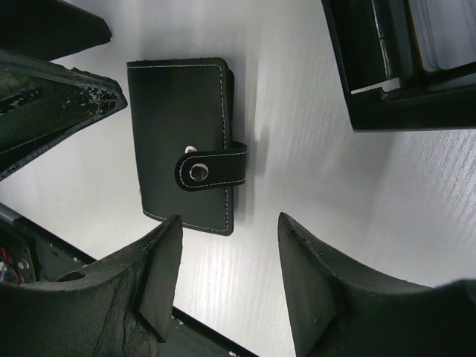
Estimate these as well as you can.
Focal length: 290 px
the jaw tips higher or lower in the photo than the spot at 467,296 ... Higher
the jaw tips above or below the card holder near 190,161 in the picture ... Below
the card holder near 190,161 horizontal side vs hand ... Left
